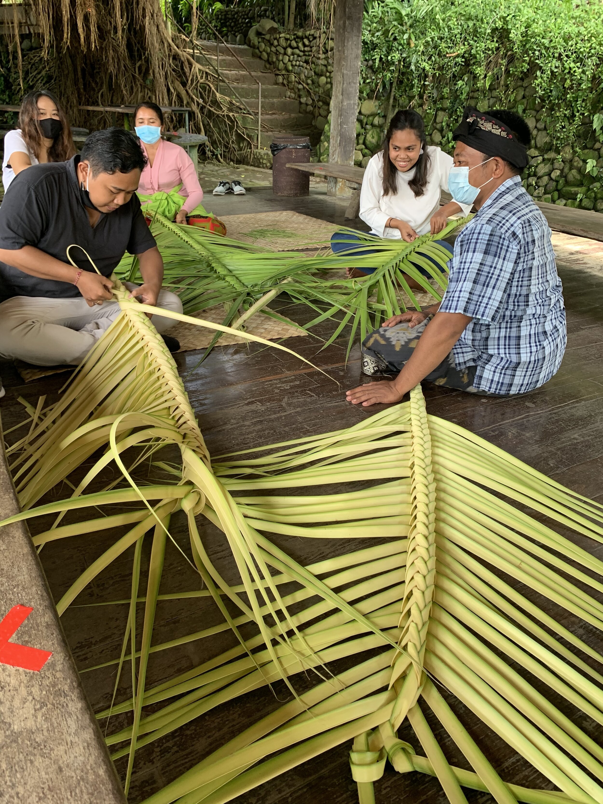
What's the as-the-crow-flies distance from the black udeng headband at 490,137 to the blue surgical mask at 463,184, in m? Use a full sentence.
The segment joining the black udeng headband at 490,137 and the blue surgical mask at 463,184 has a length of 0.21 m.
